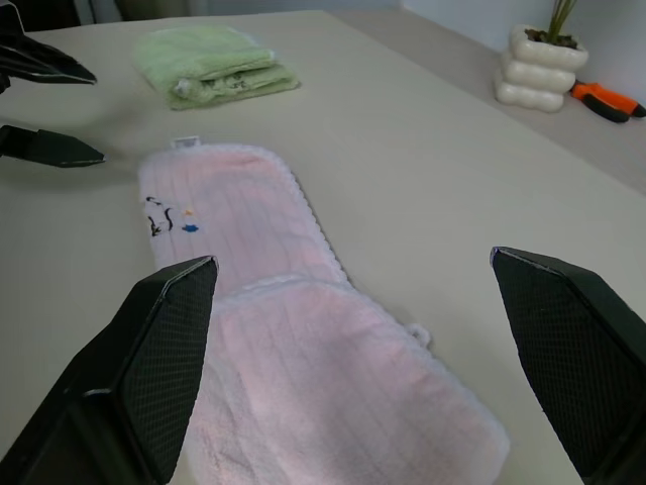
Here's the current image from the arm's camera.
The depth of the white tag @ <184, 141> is 38 centimetres.
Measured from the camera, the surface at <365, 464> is 18 centimetres away.
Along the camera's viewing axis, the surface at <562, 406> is 7 centimetres out.
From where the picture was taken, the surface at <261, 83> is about 46 centimetres away.
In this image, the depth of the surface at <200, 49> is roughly 44 centimetres.
